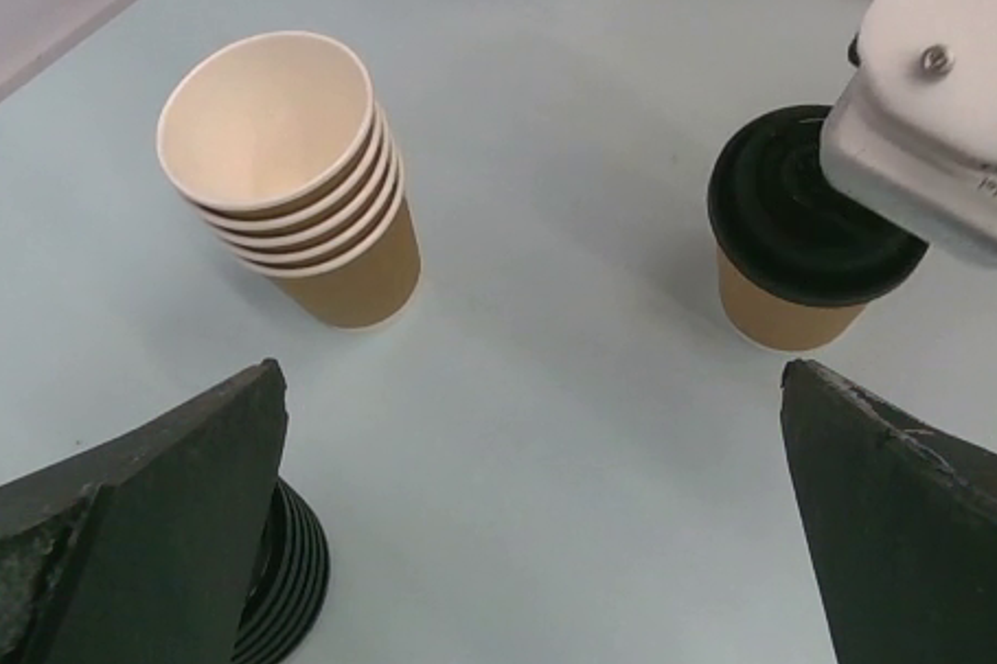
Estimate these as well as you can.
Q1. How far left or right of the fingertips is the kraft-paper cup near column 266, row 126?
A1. Left by 12.0 cm

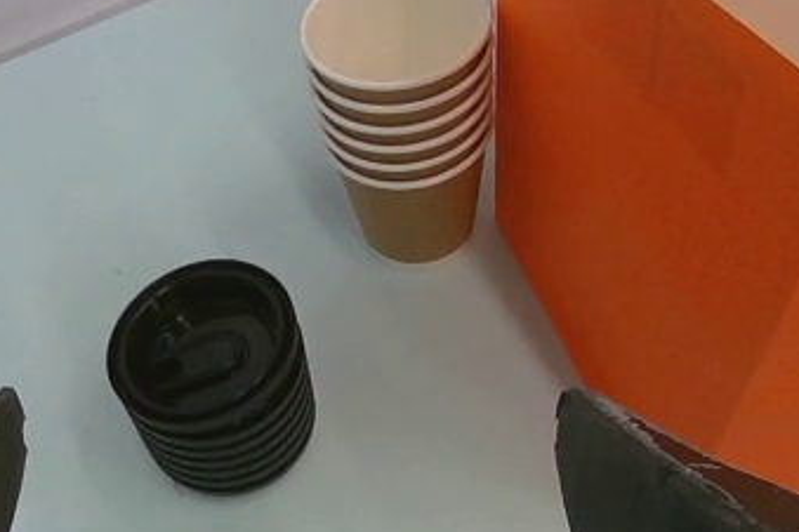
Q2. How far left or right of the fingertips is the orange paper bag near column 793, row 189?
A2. Right by 13.1 cm

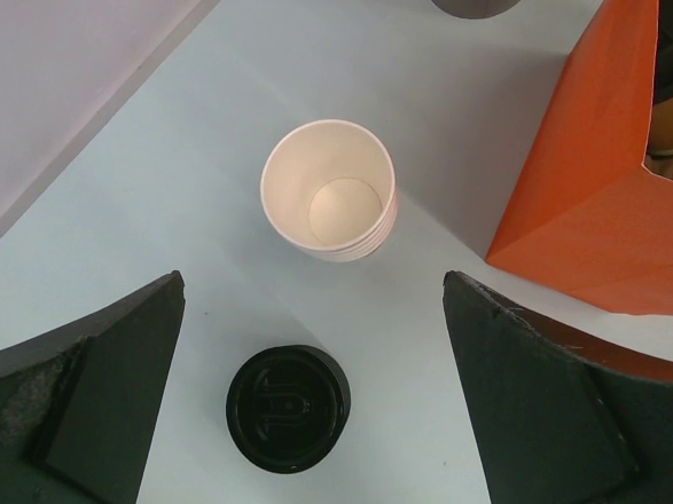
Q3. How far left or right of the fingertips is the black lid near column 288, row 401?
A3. Left by 2.0 cm

